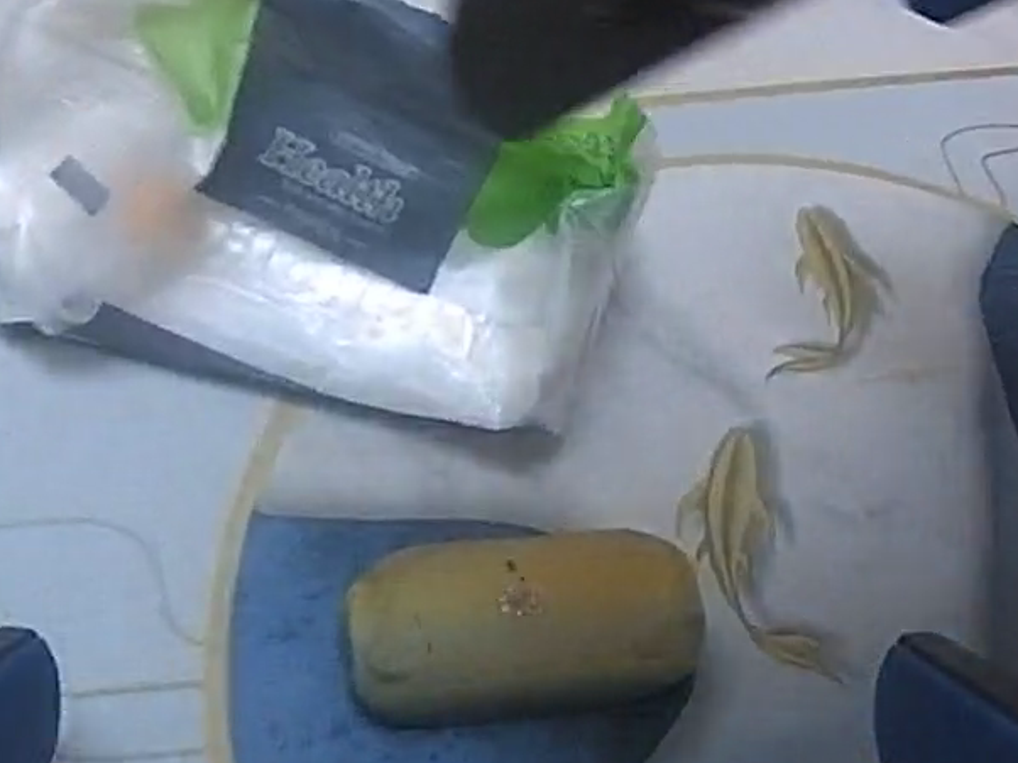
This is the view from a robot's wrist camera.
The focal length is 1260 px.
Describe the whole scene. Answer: A shiny white pack with a dark label and green parts lies at the upper left, and a rounded yellow-olive object sits near the bottom. The pale surface beneath them has a blue area, golden lines and golden fish shapes. A blurry dark object reaches in at the top, and dark blue parts show at the edges.
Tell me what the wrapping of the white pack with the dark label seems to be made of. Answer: Clear, shiny plastic
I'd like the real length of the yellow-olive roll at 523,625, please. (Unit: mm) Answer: about 51 millimetres
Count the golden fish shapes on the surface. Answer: Two
